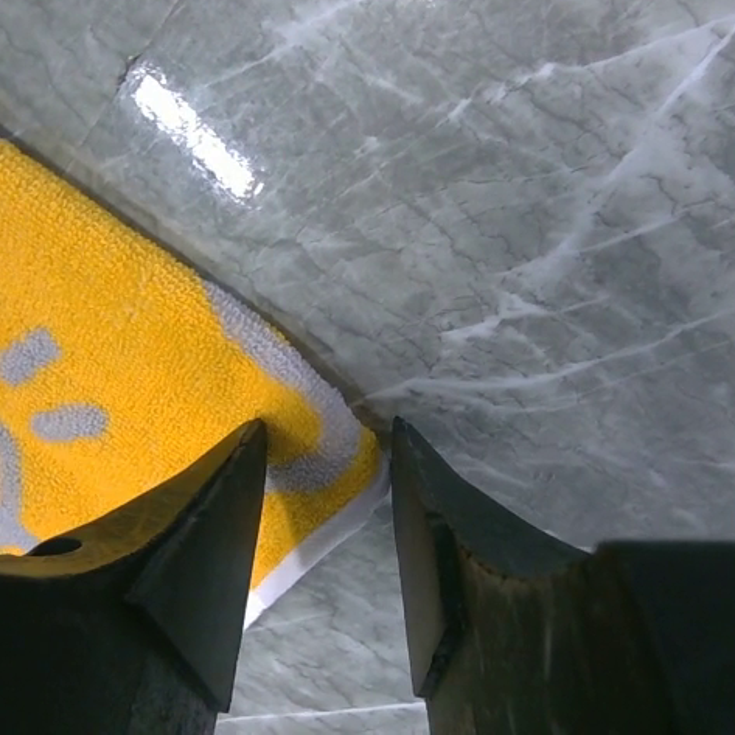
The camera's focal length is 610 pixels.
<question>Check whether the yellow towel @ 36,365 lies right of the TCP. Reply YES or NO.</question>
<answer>NO.</answer>
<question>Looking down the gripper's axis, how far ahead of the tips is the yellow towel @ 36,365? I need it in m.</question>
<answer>0.015 m.</answer>
